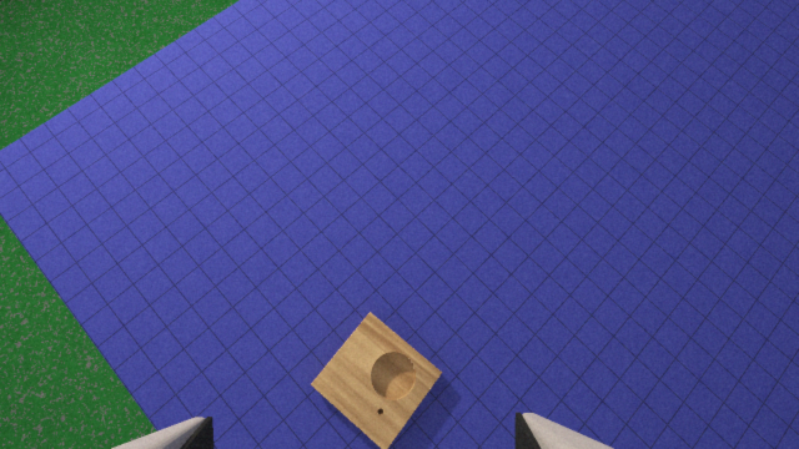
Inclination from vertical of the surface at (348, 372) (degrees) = 90
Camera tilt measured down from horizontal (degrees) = 72
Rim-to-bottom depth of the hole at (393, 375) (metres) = 0.012
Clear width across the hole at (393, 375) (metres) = 0.039
